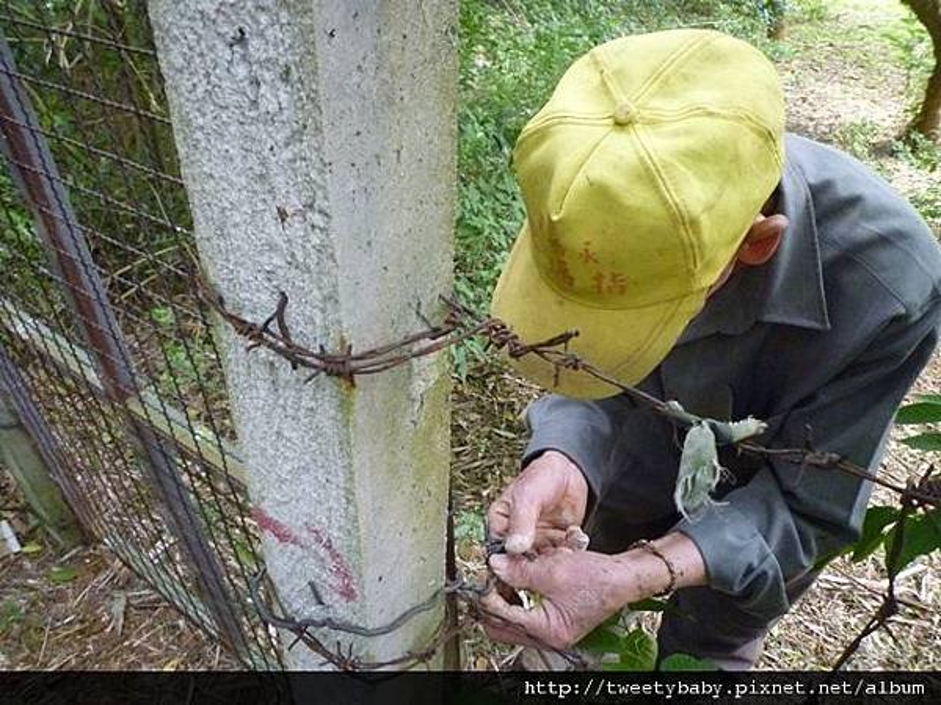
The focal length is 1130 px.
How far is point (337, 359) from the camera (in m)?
0.656
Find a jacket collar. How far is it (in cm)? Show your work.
Pixel: (775, 278)
Opposite edges: (734, 334), (803, 148)
Size in pixels = √((803 - 734)² + (334 - 148)²) = 198 px
Physical size ≈ 15.1 cm
Distance = focal length × physical size / size in pixels = 1130 × 15.1 / 198 = 86.2 cm
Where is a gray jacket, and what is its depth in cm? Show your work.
Pixel: (788, 375)
Opposite edges: (698, 544), (891, 191)
Size in pixels = √((891 - 698)² + (544 - 191)²) = 402 px
Physical size ≈ 31.3 cm
Distance = focal length × physical size / size in pixels = 1130 × 31.3 / 402 = 88.0 cm
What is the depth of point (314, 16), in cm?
56.5
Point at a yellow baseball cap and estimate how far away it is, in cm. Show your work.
Pixel: (639, 199)
Opposite edges: (544, 384), (720, 33)
Size in pixels = √((720 - 544)² + (384 - 33)²) = 393 px
Physical size ≈ 25.5 cm
Distance = focal length × physical size / size in pixels = 1130 × 25.5 / 393 = 73.3 cm
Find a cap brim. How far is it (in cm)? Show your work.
Pixel: (595, 328)
Opposite edges: (493, 301), (667, 353)
Size in pixels = √((667 - 493)² + (353 - 301)²) = 182 px
Physical size ≈ 12.6 cm
Distance = focal length × physical size / size in pixels = 1130 × 12.6 / 182 = 78.2 cm
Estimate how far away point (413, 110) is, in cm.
62.8
